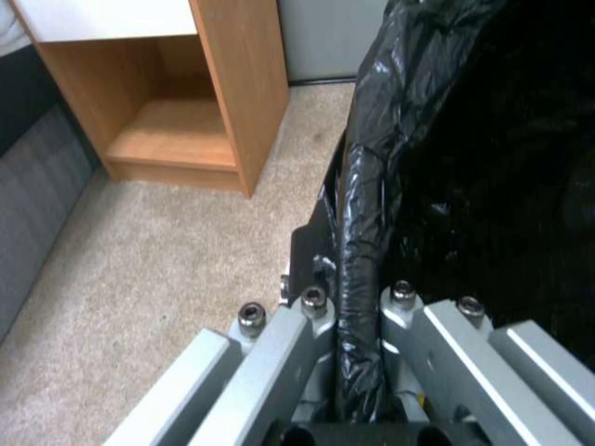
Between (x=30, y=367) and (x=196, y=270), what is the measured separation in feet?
1.01

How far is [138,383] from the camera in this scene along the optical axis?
1.587 ft

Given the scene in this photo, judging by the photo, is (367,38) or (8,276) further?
(367,38)

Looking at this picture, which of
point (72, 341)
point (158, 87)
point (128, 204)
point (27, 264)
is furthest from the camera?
point (158, 87)

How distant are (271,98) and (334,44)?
226mm

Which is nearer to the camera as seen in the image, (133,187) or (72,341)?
(72,341)

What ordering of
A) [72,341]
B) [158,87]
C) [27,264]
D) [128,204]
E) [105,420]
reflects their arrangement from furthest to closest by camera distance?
[158,87], [128,204], [27,264], [72,341], [105,420]

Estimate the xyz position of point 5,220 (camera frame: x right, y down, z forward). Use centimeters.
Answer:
(-55.3, -0.8, 56.4)

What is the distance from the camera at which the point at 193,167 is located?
0.67 metres

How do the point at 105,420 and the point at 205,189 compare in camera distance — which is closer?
the point at 105,420

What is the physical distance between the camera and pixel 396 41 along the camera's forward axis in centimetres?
11.2

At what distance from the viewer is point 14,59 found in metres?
0.56

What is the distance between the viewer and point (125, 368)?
0.50 m

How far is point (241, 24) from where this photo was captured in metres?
0.58

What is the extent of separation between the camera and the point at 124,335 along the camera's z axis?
534 millimetres

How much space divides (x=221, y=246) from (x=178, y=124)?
298 millimetres

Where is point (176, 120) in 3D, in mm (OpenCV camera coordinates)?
(-307, -202, 766)

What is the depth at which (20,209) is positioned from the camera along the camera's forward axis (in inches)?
23.36

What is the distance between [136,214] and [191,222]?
15.2 centimetres

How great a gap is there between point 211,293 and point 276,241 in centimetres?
14.4

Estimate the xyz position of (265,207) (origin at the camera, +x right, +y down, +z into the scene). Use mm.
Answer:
(-69, -30, 652)

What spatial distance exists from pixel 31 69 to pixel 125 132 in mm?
204

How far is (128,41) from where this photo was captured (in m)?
0.77
